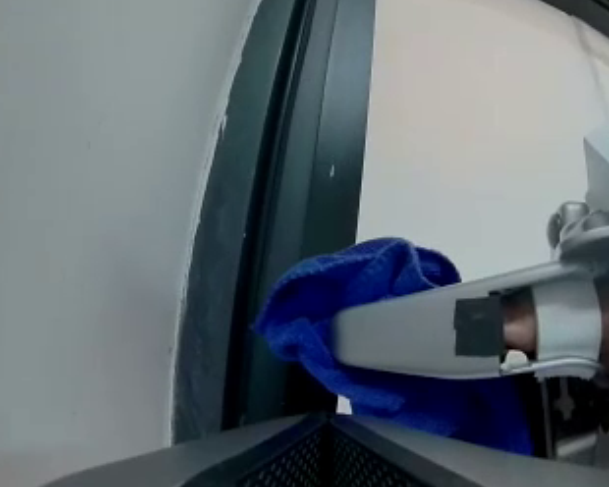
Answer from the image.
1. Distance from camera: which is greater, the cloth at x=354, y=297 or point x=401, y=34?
point x=401, y=34
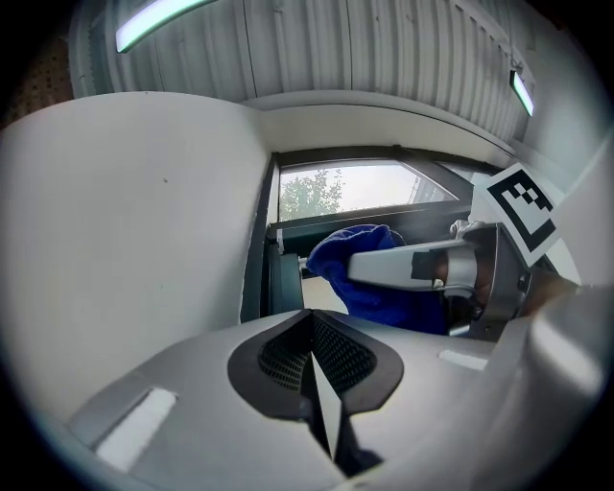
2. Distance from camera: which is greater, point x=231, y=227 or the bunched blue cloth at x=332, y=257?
point x=231, y=227
